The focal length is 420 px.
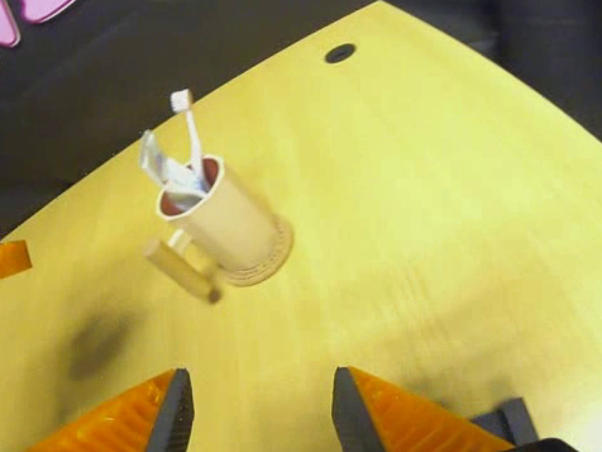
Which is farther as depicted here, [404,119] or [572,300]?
[404,119]

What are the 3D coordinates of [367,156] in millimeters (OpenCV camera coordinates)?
(67, -77, 392)

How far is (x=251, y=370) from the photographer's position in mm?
298

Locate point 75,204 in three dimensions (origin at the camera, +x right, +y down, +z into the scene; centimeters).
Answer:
(-45.1, -4.4, 72.3)

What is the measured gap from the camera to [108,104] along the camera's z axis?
2.148ft

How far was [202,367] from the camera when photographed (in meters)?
0.321

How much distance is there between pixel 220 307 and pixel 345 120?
0.267 metres

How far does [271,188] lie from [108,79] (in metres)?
0.428

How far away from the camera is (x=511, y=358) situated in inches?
8.15

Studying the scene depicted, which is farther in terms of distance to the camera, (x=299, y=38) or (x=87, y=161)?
(x=87, y=161)

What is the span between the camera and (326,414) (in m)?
0.243

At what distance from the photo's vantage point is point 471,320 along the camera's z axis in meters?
0.238

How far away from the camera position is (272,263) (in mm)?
355

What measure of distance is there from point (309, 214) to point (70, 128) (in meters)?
0.567

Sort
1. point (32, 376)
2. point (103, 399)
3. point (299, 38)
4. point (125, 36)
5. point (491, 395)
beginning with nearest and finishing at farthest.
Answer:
point (491, 395) → point (103, 399) → point (32, 376) → point (125, 36) → point (299, 38)

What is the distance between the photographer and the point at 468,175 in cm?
31.1

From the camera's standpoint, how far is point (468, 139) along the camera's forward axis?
333 millimetres

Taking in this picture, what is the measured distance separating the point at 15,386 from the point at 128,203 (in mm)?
374

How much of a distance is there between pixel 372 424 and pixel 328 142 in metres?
0.373

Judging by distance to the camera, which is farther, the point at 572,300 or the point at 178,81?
the point at 178,81

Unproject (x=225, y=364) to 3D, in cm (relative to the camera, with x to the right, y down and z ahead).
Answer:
(-5.8, 13.0, 31.2)

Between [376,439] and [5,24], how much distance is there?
2.440ft

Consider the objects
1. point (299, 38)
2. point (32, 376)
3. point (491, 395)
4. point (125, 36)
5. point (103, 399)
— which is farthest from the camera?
point (299, 38)
